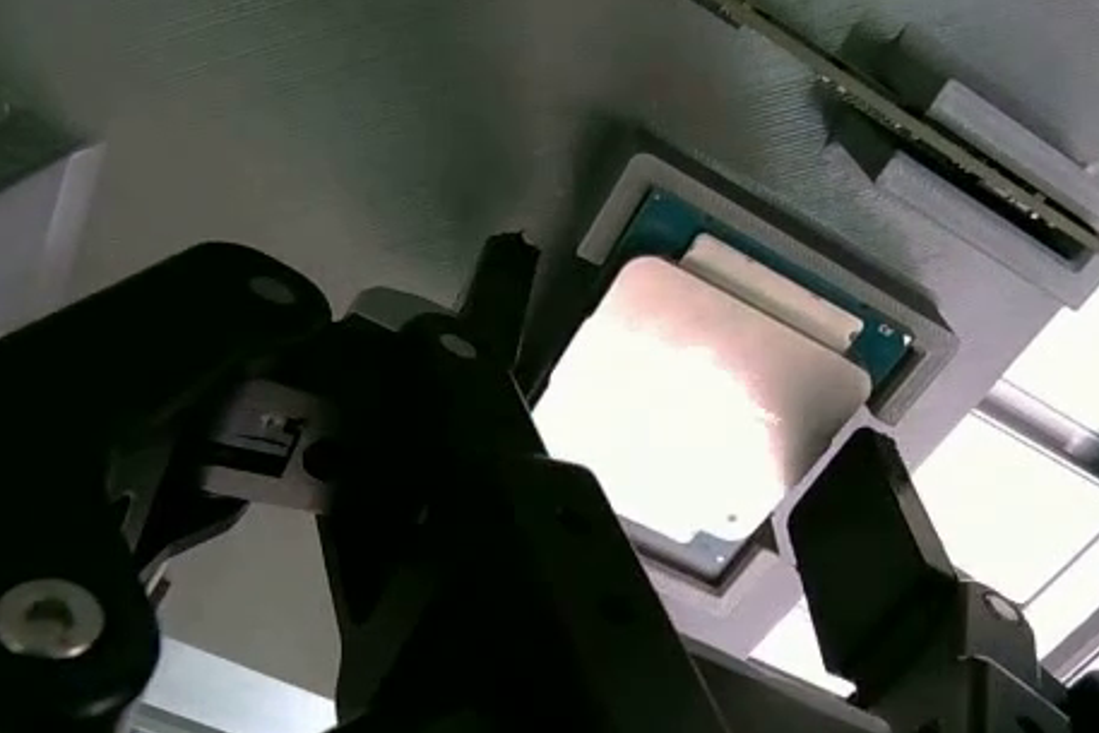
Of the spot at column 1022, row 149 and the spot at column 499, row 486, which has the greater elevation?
spot at column 499, row 486
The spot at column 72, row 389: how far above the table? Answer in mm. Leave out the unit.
71
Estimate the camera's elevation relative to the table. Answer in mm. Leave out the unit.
142
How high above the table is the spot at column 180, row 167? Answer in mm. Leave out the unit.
0
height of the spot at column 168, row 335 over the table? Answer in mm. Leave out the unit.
60
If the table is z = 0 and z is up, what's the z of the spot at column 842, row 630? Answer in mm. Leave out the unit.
47
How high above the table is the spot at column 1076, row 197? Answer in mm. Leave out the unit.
28
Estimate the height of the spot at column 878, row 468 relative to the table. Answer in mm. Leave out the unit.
29
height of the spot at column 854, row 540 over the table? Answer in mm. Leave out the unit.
35
